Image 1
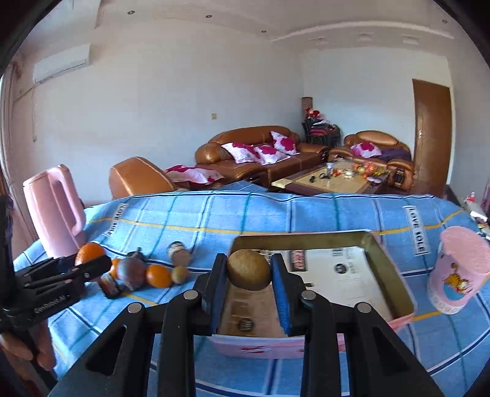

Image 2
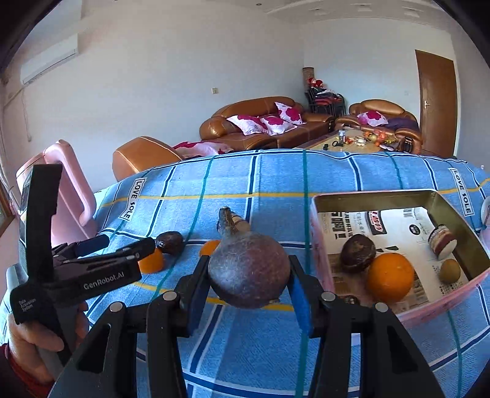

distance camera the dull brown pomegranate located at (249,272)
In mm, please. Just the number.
88
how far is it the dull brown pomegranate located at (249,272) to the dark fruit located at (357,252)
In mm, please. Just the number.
117
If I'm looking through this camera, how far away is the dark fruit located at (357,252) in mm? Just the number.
148
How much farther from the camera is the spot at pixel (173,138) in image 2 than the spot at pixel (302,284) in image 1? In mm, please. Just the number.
2008
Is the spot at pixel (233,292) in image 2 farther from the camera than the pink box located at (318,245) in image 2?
Nope
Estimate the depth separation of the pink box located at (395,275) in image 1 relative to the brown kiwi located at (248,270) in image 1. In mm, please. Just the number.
46
